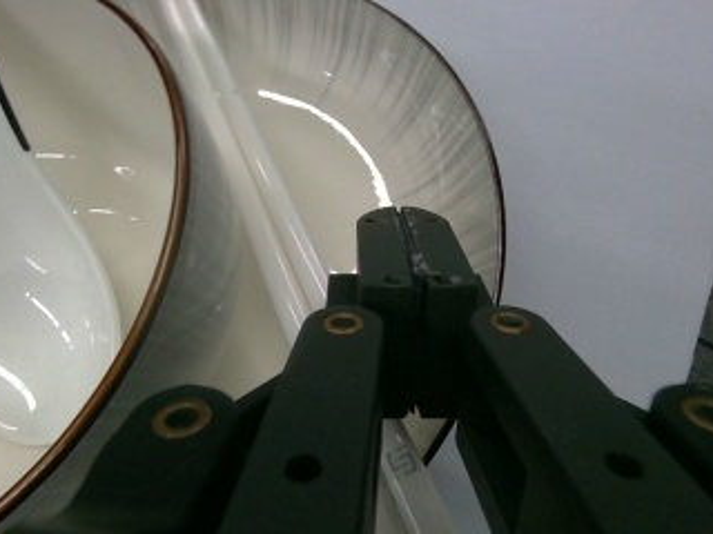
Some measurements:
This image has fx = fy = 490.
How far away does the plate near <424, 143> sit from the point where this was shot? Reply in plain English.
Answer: That's 13.8 cm.
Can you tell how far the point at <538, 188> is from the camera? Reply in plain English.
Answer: 14.7 cm, roughly.
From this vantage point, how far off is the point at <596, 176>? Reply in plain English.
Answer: Depth: 14.5 cm.
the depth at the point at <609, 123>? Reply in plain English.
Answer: Looks like 15.0 cm.
